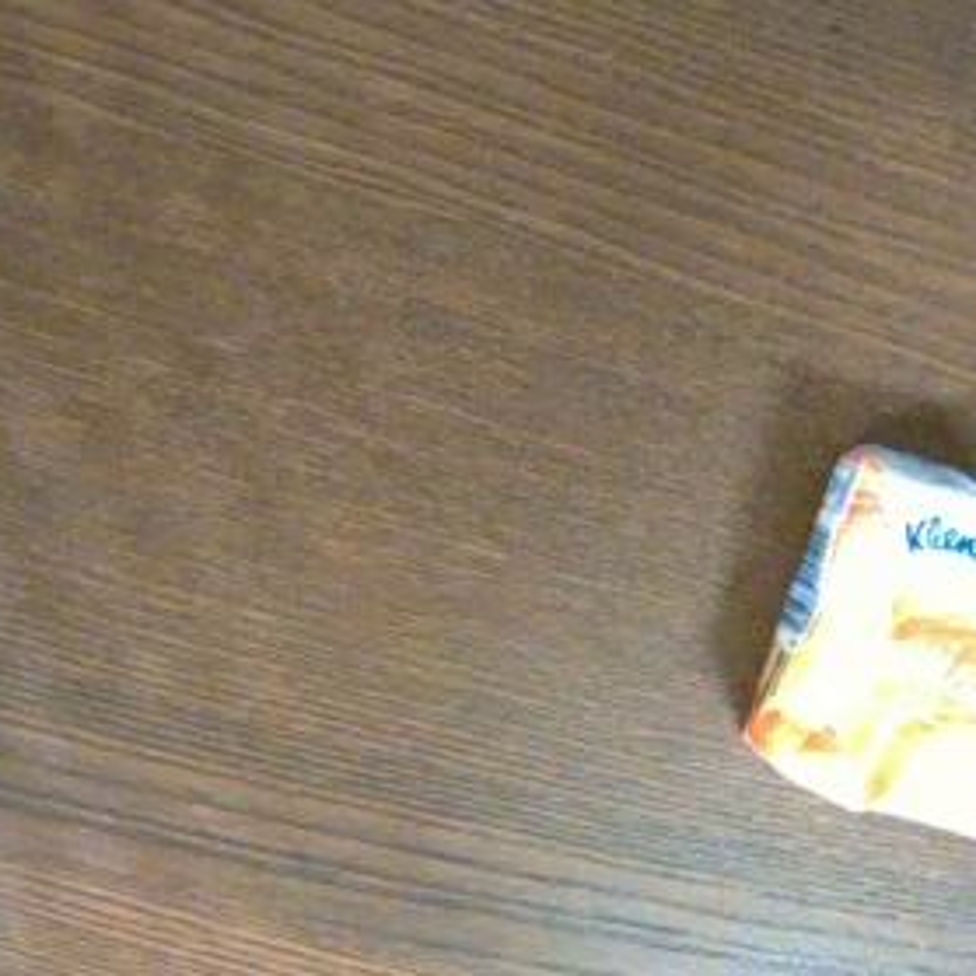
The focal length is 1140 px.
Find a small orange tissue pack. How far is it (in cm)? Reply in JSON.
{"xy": [935, 575], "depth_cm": 24.9}
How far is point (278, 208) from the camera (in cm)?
26.9
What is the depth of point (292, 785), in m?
0.270
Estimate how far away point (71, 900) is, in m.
0.267
